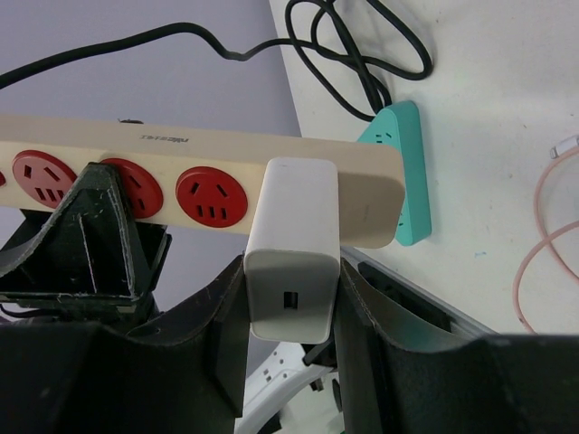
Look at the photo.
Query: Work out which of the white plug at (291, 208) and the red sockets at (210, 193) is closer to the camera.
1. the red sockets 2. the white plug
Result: 2
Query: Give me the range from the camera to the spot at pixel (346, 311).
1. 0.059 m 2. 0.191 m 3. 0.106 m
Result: 3
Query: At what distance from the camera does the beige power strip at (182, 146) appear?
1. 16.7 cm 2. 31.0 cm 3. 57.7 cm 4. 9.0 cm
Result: 1
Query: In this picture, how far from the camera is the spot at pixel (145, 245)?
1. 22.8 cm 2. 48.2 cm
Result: 1
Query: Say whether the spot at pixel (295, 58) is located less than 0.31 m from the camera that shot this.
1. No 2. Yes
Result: 1
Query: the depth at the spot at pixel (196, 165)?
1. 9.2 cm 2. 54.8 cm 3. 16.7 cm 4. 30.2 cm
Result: 3
